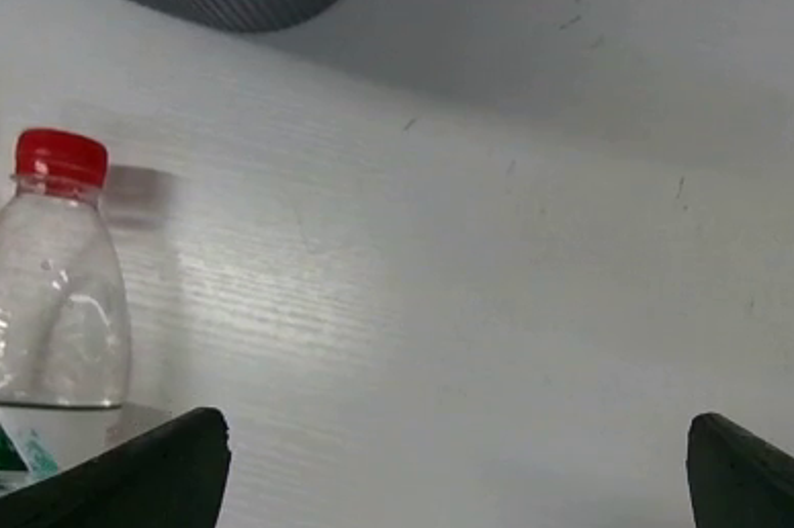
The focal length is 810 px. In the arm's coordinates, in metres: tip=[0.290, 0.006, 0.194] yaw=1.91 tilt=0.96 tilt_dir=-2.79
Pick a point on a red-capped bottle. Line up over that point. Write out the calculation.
Red-capped bottle: pixel (33, 322)
Going straight down, the gripper lands at: (483, 414)
Offset right in the picture ≈ -0.159 m
Offset up in the picture ≈ 0.034 m
Picture right, in the arm's axes = (cos(yaw), sin(yaw)) = (cos(1.91), sin(1.91)) = (-0.333, 0.943)
Picture up, in the arm's axes = (-sin(yaw), cos(yaw)) = (-0.943, -0.333)
Move = offset right × picture right + offset up × picture up = -0.159 × (-0.333, 0.943) + 0.034 × (-0.943, -0.333) = (0.021, -0.161) m
New position = tip + move = (0.290, 0.006) + (0.021, -0.161) = (0.311, -0.155) m
Distance to move = √(0.021² + (-0.161)²) = 0.162 m
Already lined up (within 0.02 m)? 0.162 ≥ 0.02, so no
